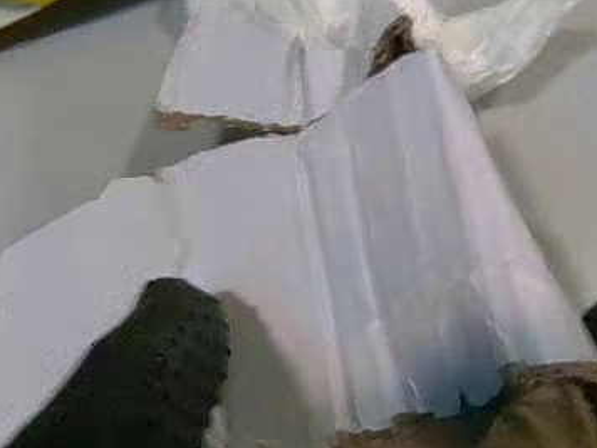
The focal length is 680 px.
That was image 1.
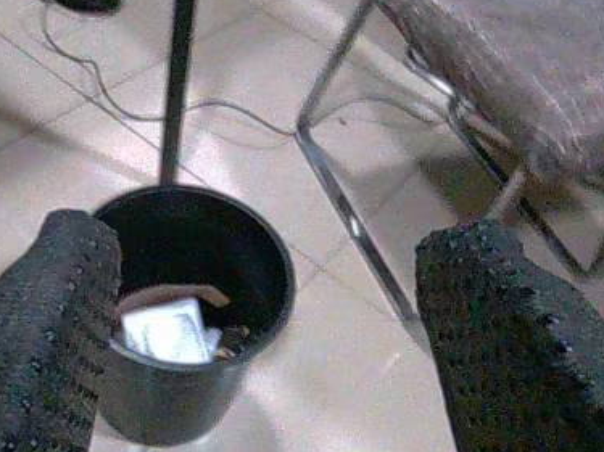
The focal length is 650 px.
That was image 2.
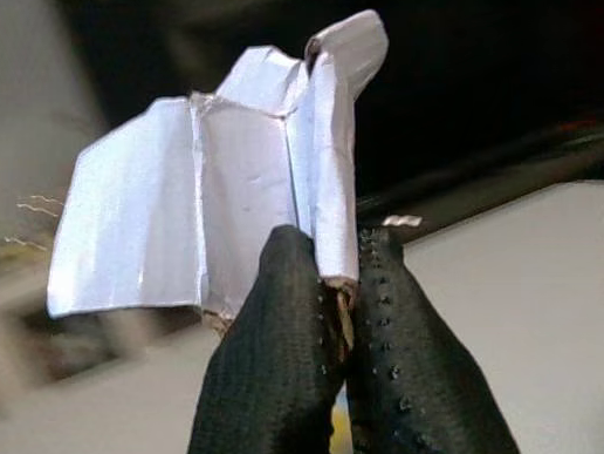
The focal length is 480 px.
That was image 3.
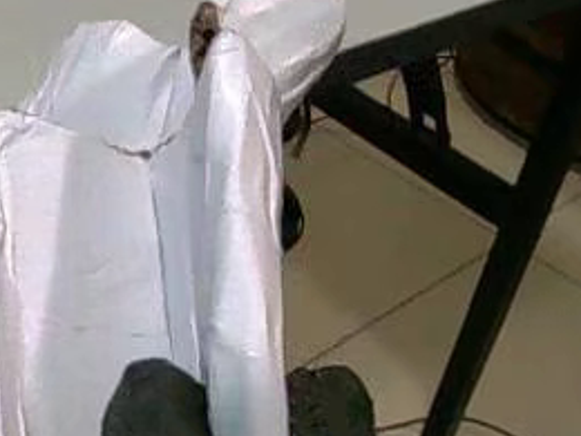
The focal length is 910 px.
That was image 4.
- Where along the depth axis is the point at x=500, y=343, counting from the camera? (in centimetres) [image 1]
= 8.1
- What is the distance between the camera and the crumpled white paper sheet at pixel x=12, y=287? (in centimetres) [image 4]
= 11.8
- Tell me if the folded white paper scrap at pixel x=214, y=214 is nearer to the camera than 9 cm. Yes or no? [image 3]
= no
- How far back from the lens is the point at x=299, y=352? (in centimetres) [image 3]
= 6.1
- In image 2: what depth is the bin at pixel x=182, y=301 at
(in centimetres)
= 82.0
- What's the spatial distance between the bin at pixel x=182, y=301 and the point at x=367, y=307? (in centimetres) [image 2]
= 29.8
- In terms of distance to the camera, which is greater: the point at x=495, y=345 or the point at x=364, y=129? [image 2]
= point at x=364, y=129
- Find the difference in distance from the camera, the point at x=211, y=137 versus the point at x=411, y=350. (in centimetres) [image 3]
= 6.7
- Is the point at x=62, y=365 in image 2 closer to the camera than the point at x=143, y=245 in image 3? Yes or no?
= yes
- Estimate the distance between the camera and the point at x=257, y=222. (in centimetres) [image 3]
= 11.6
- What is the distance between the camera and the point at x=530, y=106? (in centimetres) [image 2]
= 71.8
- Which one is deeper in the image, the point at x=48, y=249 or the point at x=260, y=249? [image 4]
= point at x=48, y=249
